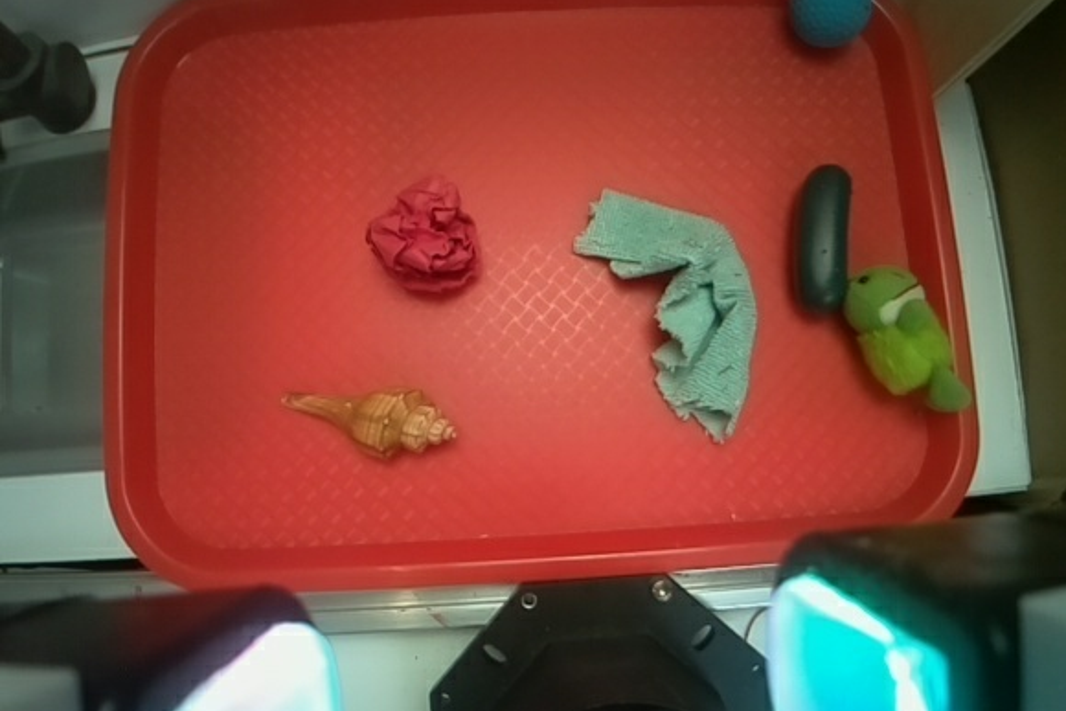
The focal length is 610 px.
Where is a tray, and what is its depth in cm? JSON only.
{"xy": [278, 144], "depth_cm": 29.0}
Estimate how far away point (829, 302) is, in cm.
28.0
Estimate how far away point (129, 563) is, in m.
0.28
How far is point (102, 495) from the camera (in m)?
0.28
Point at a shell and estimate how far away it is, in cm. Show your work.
Position in the image: (377, 421)
Edge pixels: (368, 394), (370, 453)
Apparent size = √((370 − 368)² + (453 − 394)²) = 59 px
Actual size ≈ 2.6 cm
Distance = focal length × actual size / apparent size = 610 × 2.6 / 59 = 26.9 cm
